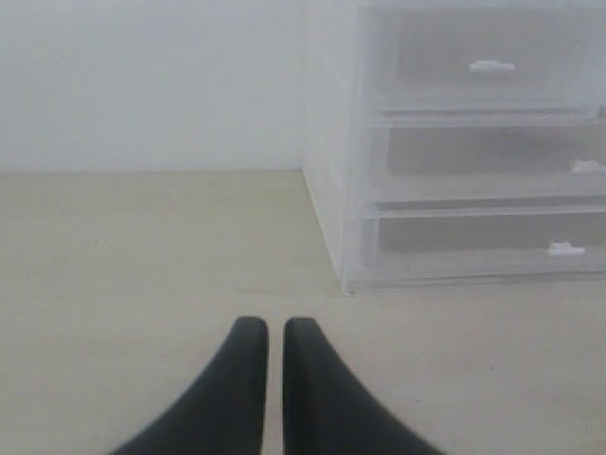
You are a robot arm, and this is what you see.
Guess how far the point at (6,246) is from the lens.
52.9 cm
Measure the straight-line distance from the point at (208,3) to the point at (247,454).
58.0 cm
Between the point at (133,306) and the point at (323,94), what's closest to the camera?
the point at (133,306)
